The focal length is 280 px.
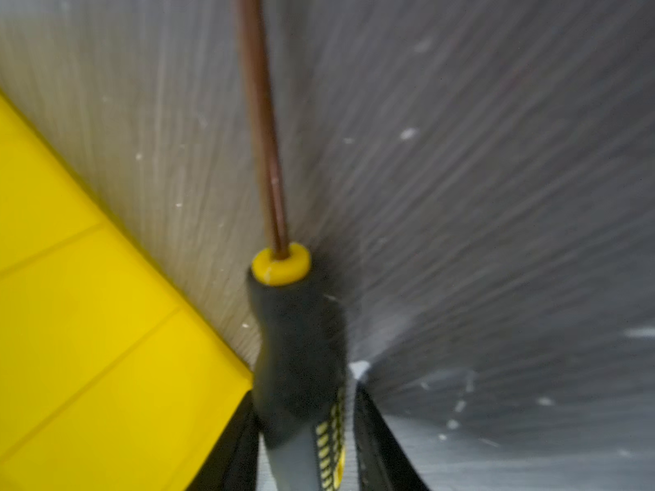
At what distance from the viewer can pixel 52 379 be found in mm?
86

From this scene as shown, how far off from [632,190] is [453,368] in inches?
1.89

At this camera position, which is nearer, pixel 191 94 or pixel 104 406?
pixel 191 94

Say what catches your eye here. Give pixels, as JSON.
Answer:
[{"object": "screwdriver", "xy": [298, 339]}]

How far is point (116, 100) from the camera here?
7.5cm

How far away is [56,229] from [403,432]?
0.144 meters

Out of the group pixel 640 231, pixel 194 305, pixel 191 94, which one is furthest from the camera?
pixel 194 305

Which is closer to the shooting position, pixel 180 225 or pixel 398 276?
pixel 398 276

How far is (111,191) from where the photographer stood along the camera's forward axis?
10.2 centimetres

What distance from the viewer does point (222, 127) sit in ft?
0.205

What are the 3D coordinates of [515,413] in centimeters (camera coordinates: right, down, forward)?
(4.5, 3.7, 6.7)

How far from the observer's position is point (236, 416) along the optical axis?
73 millimetres

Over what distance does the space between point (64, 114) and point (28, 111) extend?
27 mm

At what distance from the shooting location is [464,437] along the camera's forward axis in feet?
0.267

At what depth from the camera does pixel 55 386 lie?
3.40 inches

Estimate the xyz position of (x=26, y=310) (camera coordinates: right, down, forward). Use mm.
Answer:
(-100, 20, 87)

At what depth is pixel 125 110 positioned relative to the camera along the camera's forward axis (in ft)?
0.247

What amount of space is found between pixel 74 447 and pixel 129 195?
7.9cm
